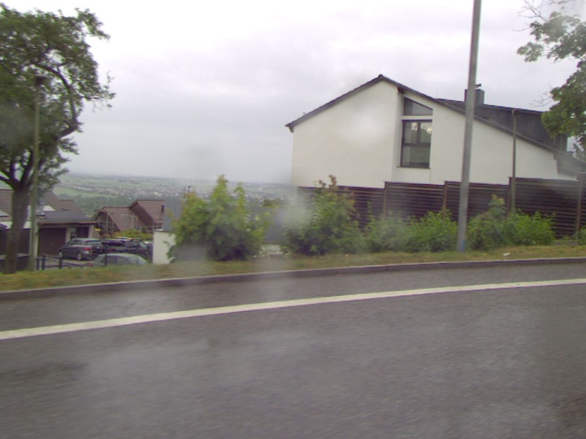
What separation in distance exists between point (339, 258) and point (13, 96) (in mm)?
8701

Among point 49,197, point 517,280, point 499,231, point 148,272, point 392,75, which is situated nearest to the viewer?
point 148,272

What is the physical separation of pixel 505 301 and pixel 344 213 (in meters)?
4.56

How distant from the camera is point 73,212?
154 feet

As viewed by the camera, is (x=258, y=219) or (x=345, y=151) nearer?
(x=258, y=219)

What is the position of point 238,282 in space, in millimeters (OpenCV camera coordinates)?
(-801, 868, 8358)

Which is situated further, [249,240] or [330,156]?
[330,156]

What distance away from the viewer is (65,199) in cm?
5482

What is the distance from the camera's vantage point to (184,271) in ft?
24.3

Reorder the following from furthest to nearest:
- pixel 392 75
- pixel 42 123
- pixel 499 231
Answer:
1. pixel 392 75
2. pixel 42 123
3. pixel 499 231

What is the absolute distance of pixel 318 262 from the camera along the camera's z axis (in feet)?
27.6

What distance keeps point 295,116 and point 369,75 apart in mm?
4486

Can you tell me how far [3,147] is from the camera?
15226 millimetres

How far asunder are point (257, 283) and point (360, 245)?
2.79 m

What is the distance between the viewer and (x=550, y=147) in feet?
76.7

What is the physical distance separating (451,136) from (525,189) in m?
6.90

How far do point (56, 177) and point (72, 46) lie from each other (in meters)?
5.01

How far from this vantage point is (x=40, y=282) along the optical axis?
6505 millimetres

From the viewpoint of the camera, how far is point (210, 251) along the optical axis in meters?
8.86

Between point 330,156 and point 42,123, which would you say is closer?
point 42,123

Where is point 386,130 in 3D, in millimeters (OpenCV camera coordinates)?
(4345, -4007, 26559)

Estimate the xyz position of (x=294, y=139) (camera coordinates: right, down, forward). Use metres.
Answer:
(0.09, -3.97, 29.24)

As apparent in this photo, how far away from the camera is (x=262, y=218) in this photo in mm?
9272
